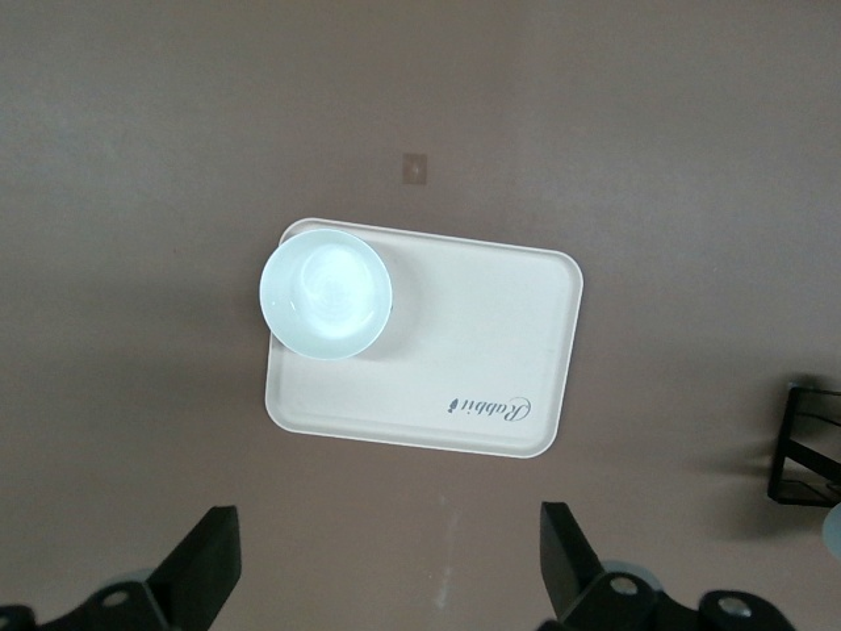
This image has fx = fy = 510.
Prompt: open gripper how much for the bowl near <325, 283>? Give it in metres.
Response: 0.118 m.

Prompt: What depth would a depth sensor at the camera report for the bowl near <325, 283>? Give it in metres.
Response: 0.496 m.

